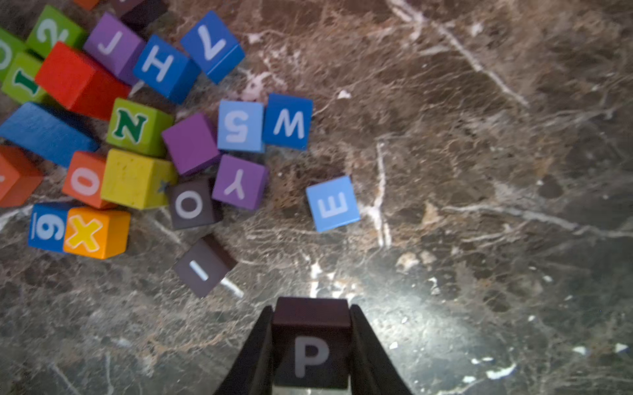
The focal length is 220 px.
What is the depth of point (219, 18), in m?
0.15
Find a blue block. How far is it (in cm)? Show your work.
Pixel: (330, 195)
Edges: (311, 210), (355, 197)
Size in the image = sqrt((355 - 311)^2 + (210 - 197)^2) = 46 px
True size: about 3.0 cm
Distance = focal length * true size / size in the image = 220 * 3.0 / 46 = 14.3 cm
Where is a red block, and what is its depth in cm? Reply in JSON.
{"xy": [84, 88], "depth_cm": 13.7}
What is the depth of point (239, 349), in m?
0.17
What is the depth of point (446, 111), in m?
0.16
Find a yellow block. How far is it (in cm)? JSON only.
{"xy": [97, 229], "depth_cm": 14.9}
